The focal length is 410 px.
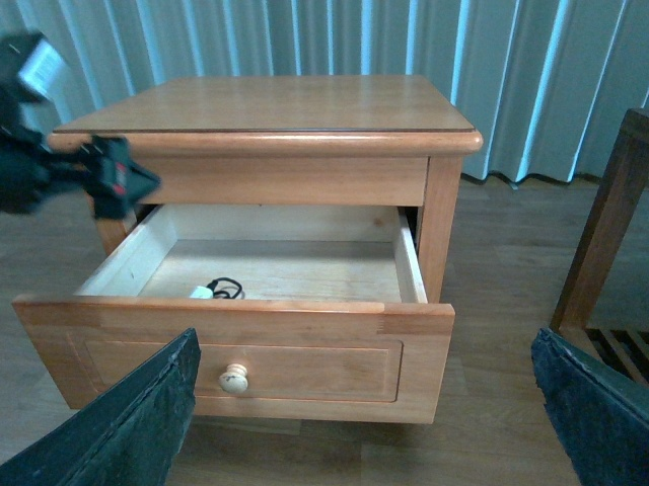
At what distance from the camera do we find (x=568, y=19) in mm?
1226

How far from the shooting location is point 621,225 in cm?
65.1

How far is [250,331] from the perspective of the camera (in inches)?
13.21

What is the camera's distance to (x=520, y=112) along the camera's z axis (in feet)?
4.526

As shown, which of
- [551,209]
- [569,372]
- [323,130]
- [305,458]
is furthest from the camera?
[551,209]

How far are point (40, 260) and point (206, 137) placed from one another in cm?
99.9

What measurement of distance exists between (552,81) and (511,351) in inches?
38.97

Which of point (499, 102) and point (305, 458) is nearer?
point (305, 458)

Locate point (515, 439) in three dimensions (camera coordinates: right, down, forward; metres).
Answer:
(0.307, 0.311, 0.646)

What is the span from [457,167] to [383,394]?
0.250 meters

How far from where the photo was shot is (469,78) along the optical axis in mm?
1361

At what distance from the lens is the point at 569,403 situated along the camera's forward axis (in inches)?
3.34

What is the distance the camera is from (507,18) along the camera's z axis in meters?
1.227

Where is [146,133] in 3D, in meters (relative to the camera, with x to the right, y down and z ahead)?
(-0.197, -0.127, 0.441)

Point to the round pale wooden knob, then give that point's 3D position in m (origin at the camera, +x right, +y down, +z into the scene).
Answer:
(234,379), at (-0.077, 0.112, 0.343)

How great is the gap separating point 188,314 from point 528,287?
893mm

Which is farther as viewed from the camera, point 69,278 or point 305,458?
point 69,278

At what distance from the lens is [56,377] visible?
386mm
